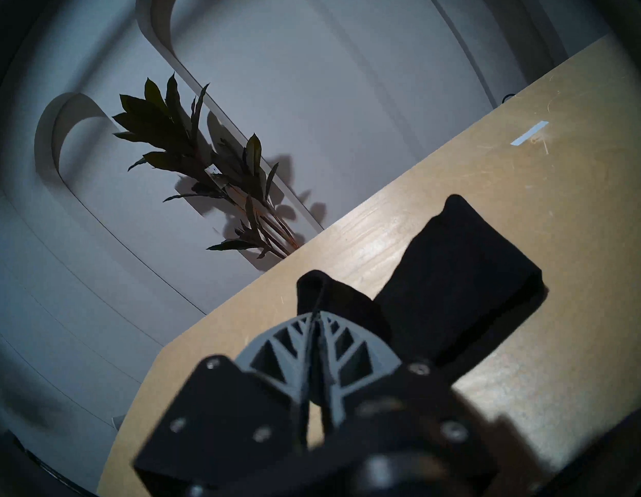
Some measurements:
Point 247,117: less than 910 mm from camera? No.
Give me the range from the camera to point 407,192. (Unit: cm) About 27.5 cm.
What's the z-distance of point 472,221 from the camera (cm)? About 14.9 cm.
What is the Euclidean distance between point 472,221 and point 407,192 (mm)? About 134 mm.
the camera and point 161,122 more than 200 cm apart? No.
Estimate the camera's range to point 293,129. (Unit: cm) About 150.7 cm.
